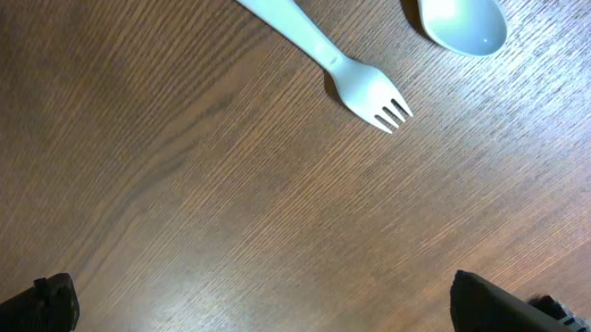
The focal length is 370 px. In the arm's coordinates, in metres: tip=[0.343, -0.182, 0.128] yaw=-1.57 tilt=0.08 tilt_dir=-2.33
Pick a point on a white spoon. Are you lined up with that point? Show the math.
White spoon: pixel (460, 13)
Spot straight below the gripper: (242, 110)
Gap right in the picture ~ 0.110 m
Gap up in the picture ~ 0.055 m
Picture right, in the arm's axes = (cos(yaw), sin(yaw)) = (cos(-1.57), sin(-1.57)) = (0.001, -1.000)
Picture up, in the arm's axes = (-sin(yaw), cos(yaw)) = (1.000, 0.001)
Move = gap right * picture right + gap up * picture up = 0.110 * (0.001, -1.000) + 0.055 * (1.000, 0.001) = (0.055, -0.110) m
Goal = tip + move = (0.343, -0.182) + (0.055, -0.110) = (0.398, -0.292) m
Length of the move = sqrt(0.055**2 + (-0.110)**2) = 0.123 m
Lined up (within 0.02 m)? 0.123 >= 0.02, so no
